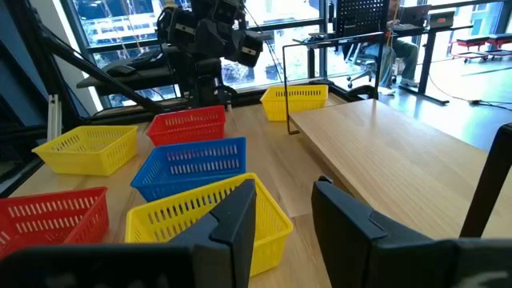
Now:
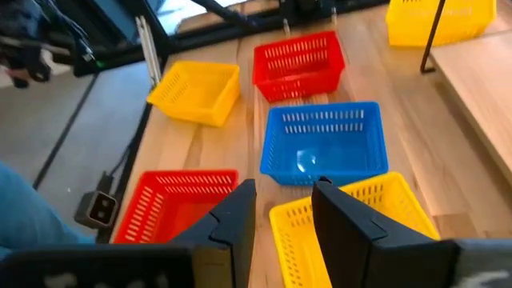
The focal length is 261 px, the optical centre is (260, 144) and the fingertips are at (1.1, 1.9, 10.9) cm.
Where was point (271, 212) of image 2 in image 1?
[130, 212]
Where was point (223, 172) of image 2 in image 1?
[91, 190]
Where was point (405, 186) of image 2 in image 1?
[264, 190]
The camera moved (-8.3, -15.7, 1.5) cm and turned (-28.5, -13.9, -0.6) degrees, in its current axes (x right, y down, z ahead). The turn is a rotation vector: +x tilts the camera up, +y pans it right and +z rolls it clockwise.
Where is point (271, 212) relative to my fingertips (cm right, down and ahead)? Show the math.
Same point in image 1: (130, 212)
Lens distortion: small
Corrected for the turn = (130, 212) rotated by (28.5, 13.9, 0.6) degrees = (203, 78)
Shift in y = 78 - 212 = -134 px
Pixels from centre = 78 - 144 = -66 px
Depth = (focal length * move down - pixels from centre * move ahead) / shift = (261 * (-15.7) - (-66) * 1.5) / (-134) = (-4097.7 - (-99)) / (-134) = -3998.7 / (-134) = 29.8 cm
Right of the camera = (x - centre x) * depth / focal length = (271 - 260) * 29.8 / 261 = 1.3 cm
Down from the camera = (y - centre y) * depth / focal length = (212 - 144) * 29.8 / 261 = 7.8 cm
From the fingertips = (right, down, depth) - fingertips = (1.3, 7.8, 29.8) - (1.1, 1.9, 10.9) = (0.2, 5.9, 18.9) cm
Between the fingers? no
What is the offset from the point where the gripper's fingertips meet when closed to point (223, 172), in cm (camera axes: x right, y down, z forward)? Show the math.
Same point in image 1: (91, 190)
Lens distortion: small
Corrected for the turn = (91, 190) rotated by (28.5, 13.9, 0.6) degrees = (167, 57)
Shift in y = 57 - 172 = -115 px
Pixels from centre = 57 - 144 = -87 px
Depth = (focal length * move down - pixels from centre * move ahead) / shift = (261 * (-15.7) - (-87) * 1.5) / (-115) = (-4097.7 - (-130.5)) / (-115) = -3967.2 / (-115) = 34.5 cm
Right of the camera = (x - centre x) * depth / focal length = (223 - 260) * 34.5 / 261 = -4.9 cm
Down from the camera = (y - centre y) * depth / focal length = (172 - 144) * 34.5 / 261 = 3.7 cm
From the fingertips = (right, down, depth) - fingertips = (-4.9, 3.7, 34.5) - (1.1, 1.9, 10.9) = (-6.0, 1.8, 23.6) cm
Between the fingers? no
